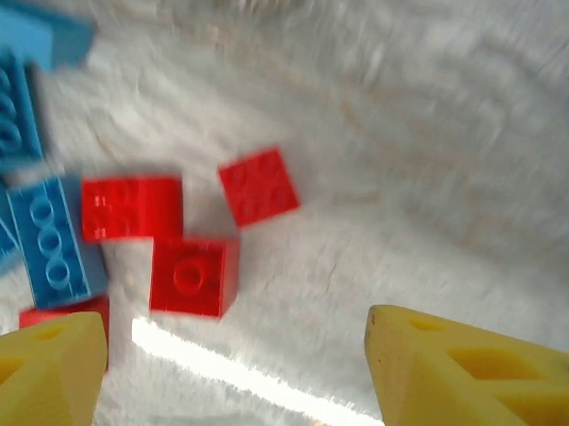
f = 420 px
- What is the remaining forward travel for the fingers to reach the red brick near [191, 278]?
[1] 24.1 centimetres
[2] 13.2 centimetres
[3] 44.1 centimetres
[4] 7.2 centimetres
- 4
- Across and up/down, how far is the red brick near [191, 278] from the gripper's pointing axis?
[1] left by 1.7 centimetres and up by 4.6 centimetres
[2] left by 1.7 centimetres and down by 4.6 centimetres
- 2
